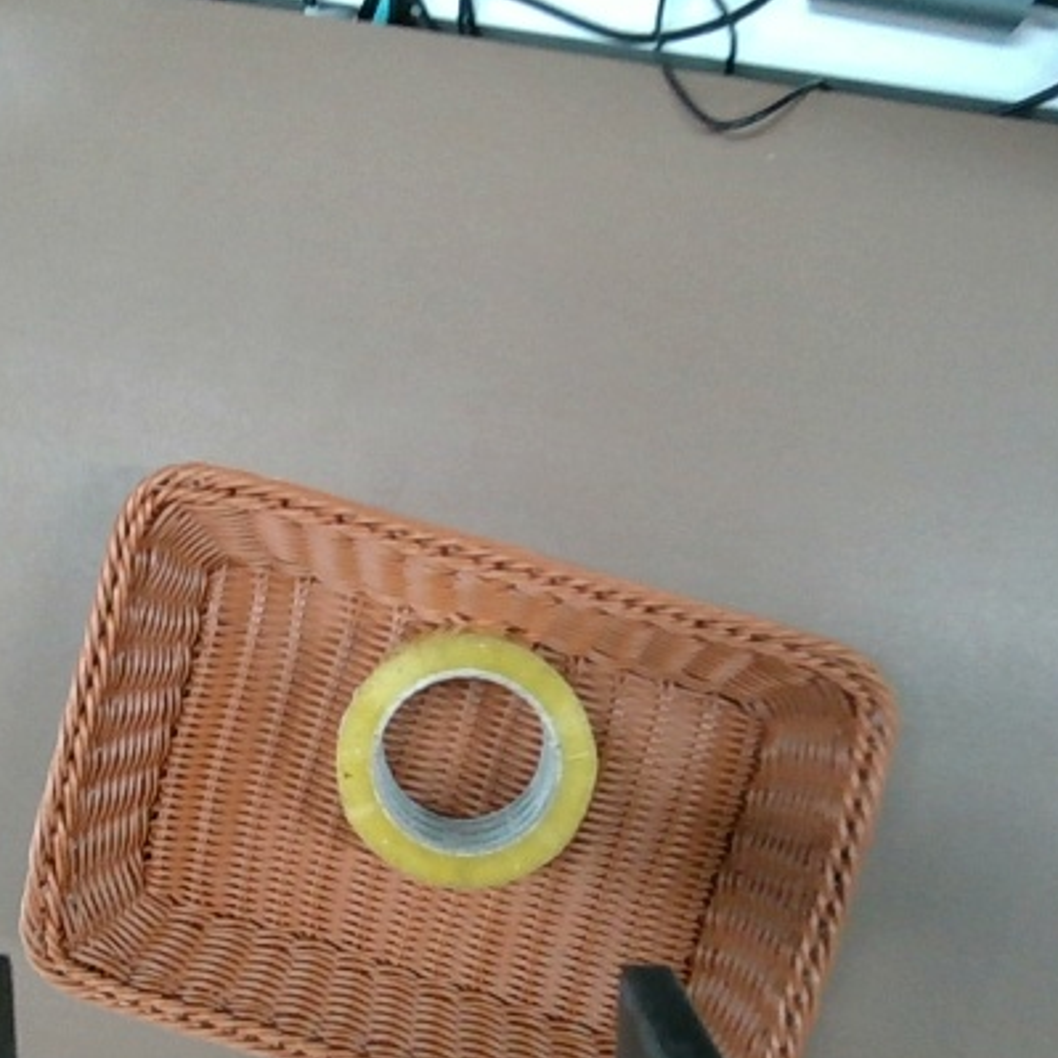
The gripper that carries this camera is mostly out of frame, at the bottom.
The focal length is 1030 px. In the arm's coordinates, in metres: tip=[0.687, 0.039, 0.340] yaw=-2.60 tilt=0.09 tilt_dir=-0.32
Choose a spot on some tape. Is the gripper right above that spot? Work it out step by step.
Tape: at (475, 852)
Going straight down, the gripper lands at: (406, 747)
Gap right in the image ≈ 0.032 m
Gap up in the image ≈ -0.040 m
Image right, in the arm's axes = (cos(yaw), sin(yaw)) = (cos(-2.60), sin(-2.60)) = (-0.857, -0.516)
Image up, in the arm's axes = (-sin(yaw), cos(yaw)) = (0.516, -0.857)
Move = gap right × image right + gap up × image up = 0.032 × (-0.857, -0.516) + (-0.040) × (0.516, -0.857) = (-0.048, 0.018) m
Target = tip + move = (0.687, 0.039) + (-0.048, 0.018) = (0.639, 0.057) m
Distance to move = √((-0.048)² + 0.018²) = 0.051 m
Lined up (within 0.02 m)? 0.051 ≥ 0.02, so no
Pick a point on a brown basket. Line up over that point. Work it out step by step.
Brown basket: at (205, 897)
Going straight down, the gripper lands at: (406, 747)
Gap right in the image ≈ -0.102 m
Gap up in the image ≈ -0.074 m
Image right, in the arm's axes = (cos(yaw), sin(yaw)) = (cos(-2.60), sin(-2.60)) = (-0.857, -0.516)
Image up, in the arm's axes = (-sin(yaw), cos(yaw)) = (0.516, -0.857)
Move = gap right × image right + gap up × image up = -0.102 × (-0.857, -0.516) + (-0.074) × (0.516, -0.857) = (0.049, 0.116) m
Target = tip + move = (0.687, 0.039) + (0.049, 0.116) = (0.736, 0.155) m
Distance to move = √(0.049² + 0.116²) = 0.126 m
Already lined up (within 0.02 m)? 0.126 ≥ 0.02, so no
